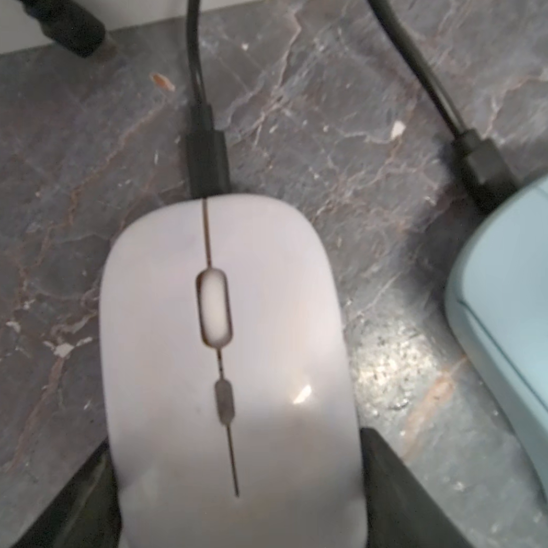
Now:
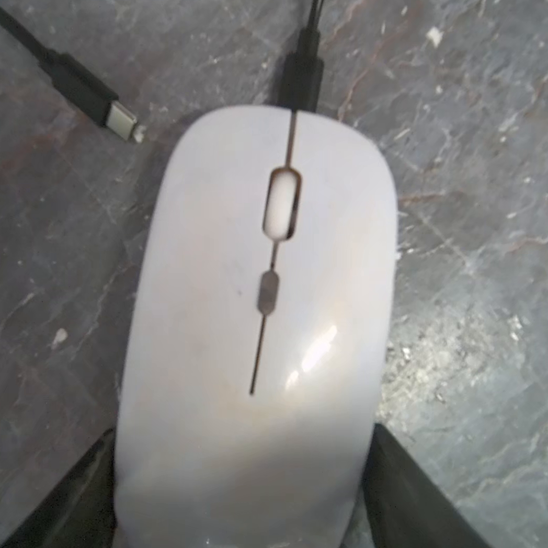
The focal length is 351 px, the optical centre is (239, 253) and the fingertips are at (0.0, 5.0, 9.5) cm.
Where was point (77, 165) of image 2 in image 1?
out of view
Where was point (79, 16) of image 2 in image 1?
out of view
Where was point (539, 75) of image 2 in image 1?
[312, 208]
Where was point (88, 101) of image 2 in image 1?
out of view
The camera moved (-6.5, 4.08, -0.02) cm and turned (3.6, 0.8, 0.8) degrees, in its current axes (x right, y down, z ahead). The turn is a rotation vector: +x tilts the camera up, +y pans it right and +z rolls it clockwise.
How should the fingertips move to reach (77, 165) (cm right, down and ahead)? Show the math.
Same point in image 1: out of view, so can't triangulate
Depth by eye ≈ 9.8 cm
Right of the camera ≈ -4.5 cm
Down from the camera ≈ -2.3 cm
Offset = (right, down, depth) - fingertips = (-4.5, -2.3, 9.8) - (0.0, 5.0, 9.5) = (-4.5, -7.3, 0.3) cm
Between the fingers? no
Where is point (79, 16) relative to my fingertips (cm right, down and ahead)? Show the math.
Same point in image 1: out of view, so can't triangulate
Depth by eye ≈ 9.8 cm
Right of the camera ≈ -4.5 cm
Down from the camera ≈ -6.2 cm
Offset = (right, down, depth) - fingertips = (-4.5, -6.2, 9.8) - (0.0, 5.0, 9.5) = (-4.5, -11.2, 0.3) cm
Between the fingers? no
